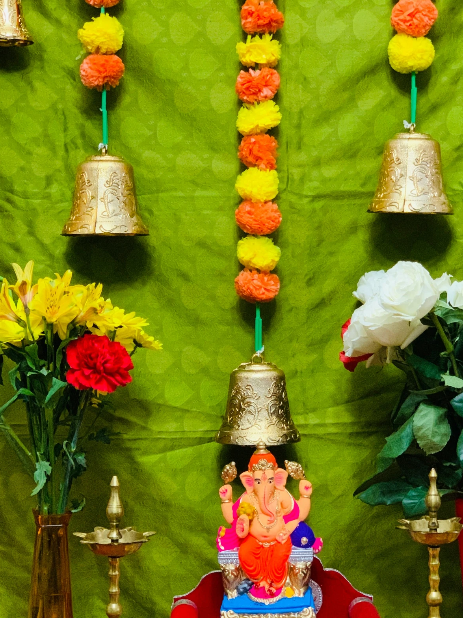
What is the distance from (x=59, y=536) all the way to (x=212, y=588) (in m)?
0.28

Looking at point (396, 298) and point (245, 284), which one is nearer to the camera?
point (396, 298)

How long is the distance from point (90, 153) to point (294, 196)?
39 cm

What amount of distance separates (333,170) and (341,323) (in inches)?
11.3

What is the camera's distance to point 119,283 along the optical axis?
1820mm

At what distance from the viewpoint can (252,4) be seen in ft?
5.74

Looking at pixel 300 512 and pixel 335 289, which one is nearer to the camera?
pixel 300 512

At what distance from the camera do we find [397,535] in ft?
5.97

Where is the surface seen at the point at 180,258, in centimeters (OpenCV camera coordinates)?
(-10, -9, 183)

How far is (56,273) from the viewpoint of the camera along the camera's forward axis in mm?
1811

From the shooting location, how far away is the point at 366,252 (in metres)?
1.82

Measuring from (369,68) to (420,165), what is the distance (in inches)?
9.2

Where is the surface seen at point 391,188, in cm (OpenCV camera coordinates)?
(28, -21, 171)

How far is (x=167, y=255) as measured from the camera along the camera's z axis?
1824 mm

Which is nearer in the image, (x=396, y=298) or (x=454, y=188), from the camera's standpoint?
(x=396, y=298)

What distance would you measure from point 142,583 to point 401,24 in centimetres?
114

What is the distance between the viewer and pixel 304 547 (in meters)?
1.53

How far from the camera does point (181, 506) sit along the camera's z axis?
5.96ft

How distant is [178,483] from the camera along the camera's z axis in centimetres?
181

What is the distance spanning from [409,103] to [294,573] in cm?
89

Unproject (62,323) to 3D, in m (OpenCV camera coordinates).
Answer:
(-0.27, 0.02, 1.54)
